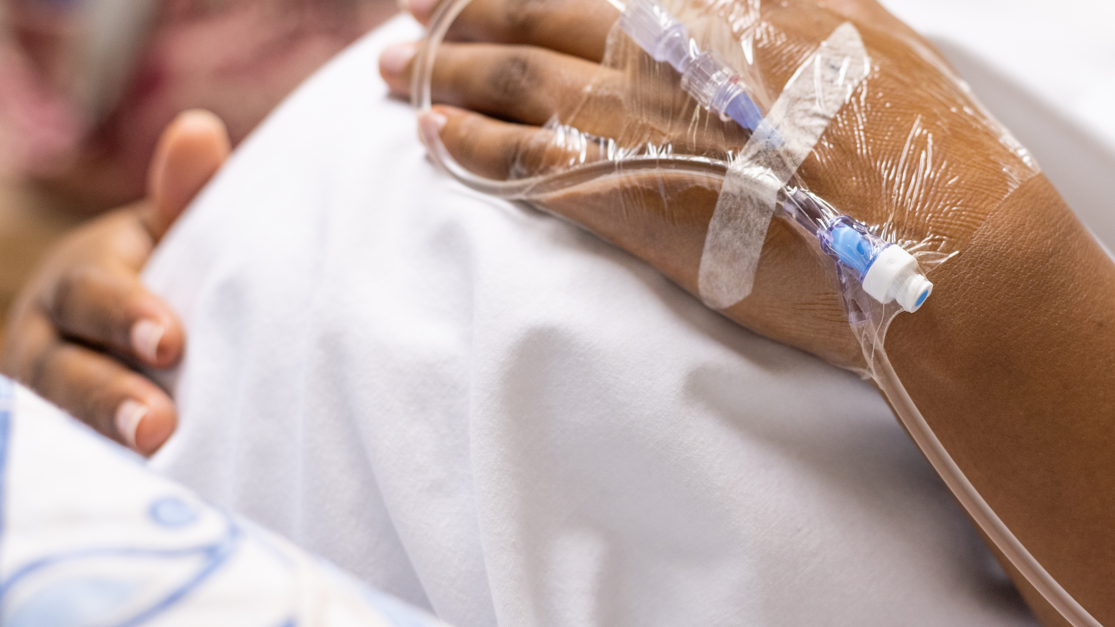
- the white surgical tape at (775, 166) span across (centimetres): 1.3
- approx. length of the white surgical tape at (775, 166) (centimetres): 7.5
